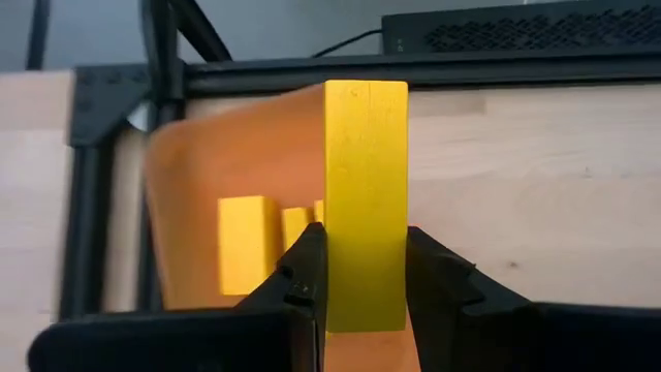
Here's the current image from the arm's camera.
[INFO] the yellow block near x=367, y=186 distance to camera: 0.094 m.
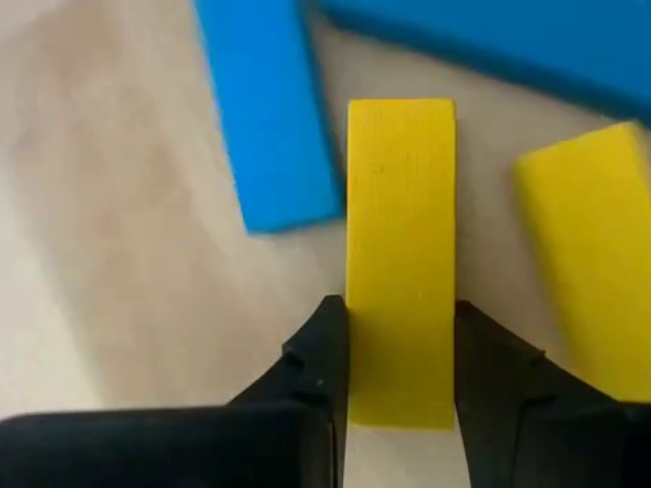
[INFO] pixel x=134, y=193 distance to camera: 0.127 m.
